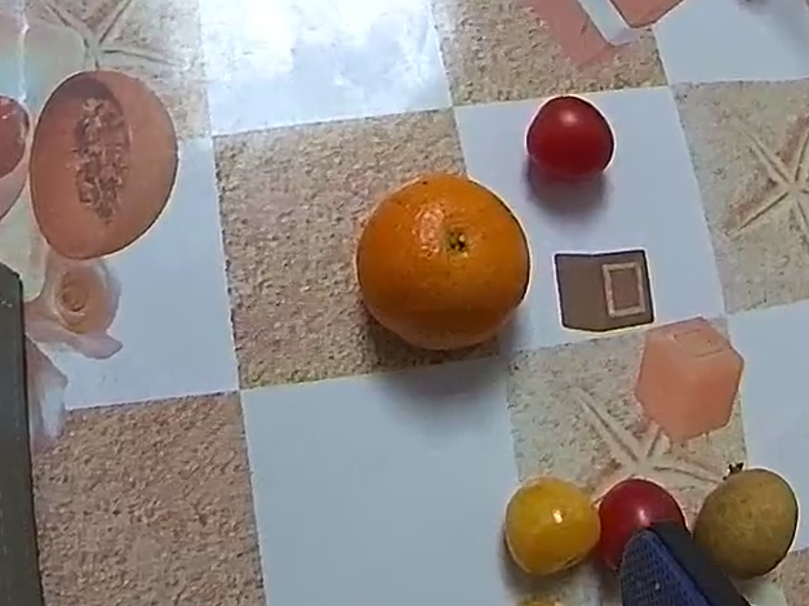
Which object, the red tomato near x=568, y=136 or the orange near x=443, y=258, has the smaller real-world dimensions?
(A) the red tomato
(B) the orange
A
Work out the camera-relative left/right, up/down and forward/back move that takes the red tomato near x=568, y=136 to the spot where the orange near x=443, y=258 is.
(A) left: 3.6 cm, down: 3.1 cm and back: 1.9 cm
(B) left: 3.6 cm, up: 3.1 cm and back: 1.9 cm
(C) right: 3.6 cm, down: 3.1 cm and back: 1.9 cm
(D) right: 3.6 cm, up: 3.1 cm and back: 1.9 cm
A
